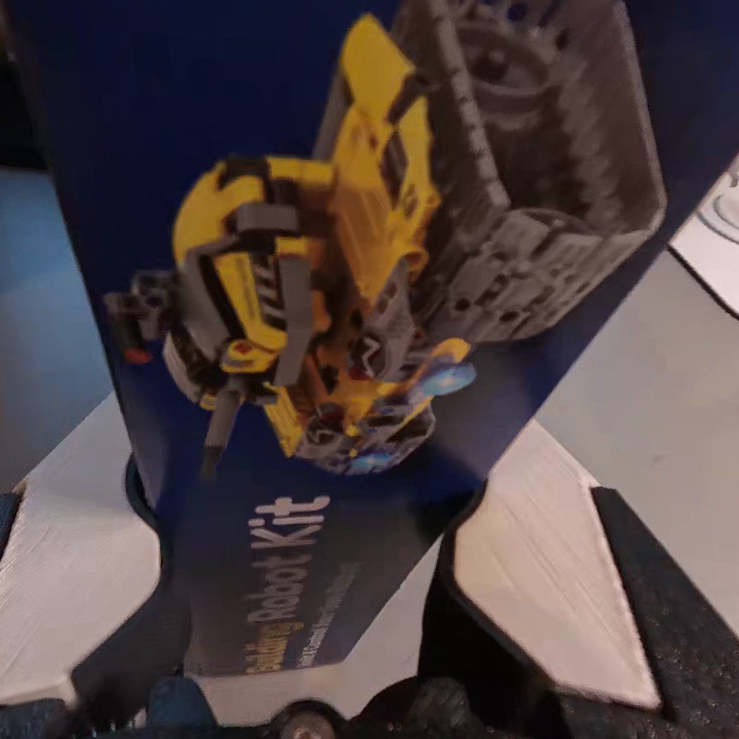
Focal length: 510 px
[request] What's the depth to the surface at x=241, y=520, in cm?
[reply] 8.3 centimeters.
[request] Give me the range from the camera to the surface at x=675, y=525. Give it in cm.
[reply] 26.0 centimeters.
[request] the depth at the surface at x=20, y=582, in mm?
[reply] 64 millimeters.
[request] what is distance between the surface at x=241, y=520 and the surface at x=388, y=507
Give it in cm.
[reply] 2.5 centimeters.
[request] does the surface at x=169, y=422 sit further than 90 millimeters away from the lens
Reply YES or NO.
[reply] NO.
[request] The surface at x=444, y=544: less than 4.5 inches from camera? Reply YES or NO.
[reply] YES.
